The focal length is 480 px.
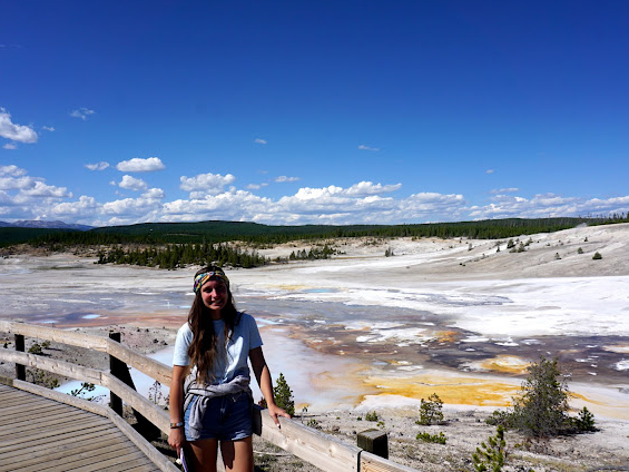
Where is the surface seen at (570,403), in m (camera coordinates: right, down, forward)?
(4.65, 3.04, 8.64)

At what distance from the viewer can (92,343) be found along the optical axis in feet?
17.9

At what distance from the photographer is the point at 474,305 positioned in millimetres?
19867

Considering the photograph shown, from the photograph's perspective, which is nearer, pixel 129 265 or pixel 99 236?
pixel 129 265

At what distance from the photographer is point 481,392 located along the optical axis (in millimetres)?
9550

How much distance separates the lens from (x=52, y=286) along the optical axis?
2923cm

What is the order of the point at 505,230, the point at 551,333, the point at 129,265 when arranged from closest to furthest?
the point at 551,333
the point at 129,265
the point at 505,230

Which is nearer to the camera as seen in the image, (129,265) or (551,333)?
(551,333)

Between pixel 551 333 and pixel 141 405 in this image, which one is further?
pixel 551 333

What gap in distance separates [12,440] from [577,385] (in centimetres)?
982

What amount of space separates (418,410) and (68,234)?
72771mm

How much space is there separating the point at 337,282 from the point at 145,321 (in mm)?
14866

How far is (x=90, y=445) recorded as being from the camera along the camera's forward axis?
4598 mm

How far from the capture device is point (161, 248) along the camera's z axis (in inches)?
2335

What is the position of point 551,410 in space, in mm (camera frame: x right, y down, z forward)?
(3390, 2493, 6800)

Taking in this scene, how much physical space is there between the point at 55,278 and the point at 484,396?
108ft

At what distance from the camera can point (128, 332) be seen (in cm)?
1501

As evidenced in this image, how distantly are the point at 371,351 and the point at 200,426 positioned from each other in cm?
1051

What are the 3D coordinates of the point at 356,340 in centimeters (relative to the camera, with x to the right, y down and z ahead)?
(130, 320, 1458)

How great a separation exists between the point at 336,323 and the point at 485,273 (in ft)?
52.8

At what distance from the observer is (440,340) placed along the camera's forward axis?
14.2 m

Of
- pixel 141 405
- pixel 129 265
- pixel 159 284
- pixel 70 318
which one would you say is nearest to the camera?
pixel 141 405

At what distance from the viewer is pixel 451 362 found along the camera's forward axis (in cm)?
1183
